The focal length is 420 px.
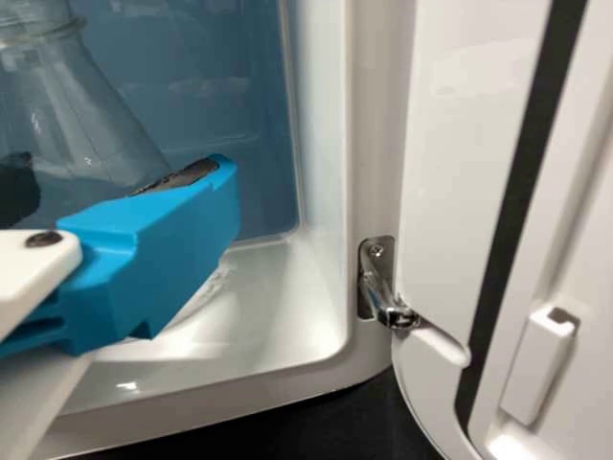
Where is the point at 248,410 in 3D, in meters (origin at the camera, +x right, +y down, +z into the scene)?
(-0.021, 0.069, 0.162)

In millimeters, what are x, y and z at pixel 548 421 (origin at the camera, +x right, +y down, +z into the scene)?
(60, 47, 104)

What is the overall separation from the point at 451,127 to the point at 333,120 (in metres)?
0.038

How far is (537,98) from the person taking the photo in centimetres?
7.3

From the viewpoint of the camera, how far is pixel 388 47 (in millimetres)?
95

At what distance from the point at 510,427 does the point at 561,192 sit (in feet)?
0.234

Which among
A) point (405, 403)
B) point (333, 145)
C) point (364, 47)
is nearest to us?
point (364, 47)

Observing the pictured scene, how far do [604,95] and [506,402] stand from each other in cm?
7.5

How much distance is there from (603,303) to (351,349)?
0.290ft

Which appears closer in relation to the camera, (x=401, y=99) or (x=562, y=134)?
(x=562, y=134)

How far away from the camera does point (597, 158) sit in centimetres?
7.2

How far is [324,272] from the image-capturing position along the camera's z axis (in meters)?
0.171

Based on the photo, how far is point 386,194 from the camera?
0.117 m

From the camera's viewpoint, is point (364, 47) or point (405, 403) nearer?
point (364, 47)

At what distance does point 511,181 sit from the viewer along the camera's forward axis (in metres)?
0.082

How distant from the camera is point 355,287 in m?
0.140

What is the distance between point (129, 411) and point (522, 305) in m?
0.133

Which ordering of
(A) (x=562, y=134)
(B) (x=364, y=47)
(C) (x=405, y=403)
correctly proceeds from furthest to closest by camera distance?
(C) (x=405, y=403)
(B) (x=364, y=47)
(A) (x=562, y=134)

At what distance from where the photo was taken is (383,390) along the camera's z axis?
0.166m

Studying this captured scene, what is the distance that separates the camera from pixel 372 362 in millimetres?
162

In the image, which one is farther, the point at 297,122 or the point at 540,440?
the point at 297,122

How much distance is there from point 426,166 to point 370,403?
105 millimetres

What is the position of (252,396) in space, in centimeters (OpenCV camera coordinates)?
(-1.9, 6.2, 15.8)
